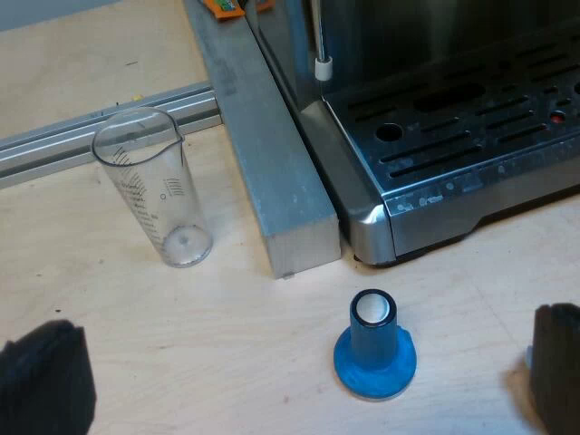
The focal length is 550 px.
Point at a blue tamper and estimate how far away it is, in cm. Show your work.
Pixel: (375, 357)
Edges: (343, 332), (416, 359)
Size in pixels = sqrt((416 - 343)^2 + (359 - 332)^2) = 78 px
True size: about 4.6 cm
Distance from the camera = focal length * true size / size in pixels = 550 * 4.6 / 78 = 32.4 cm
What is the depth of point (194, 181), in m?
0.470
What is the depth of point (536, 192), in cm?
38.2
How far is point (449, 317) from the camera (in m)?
0.359
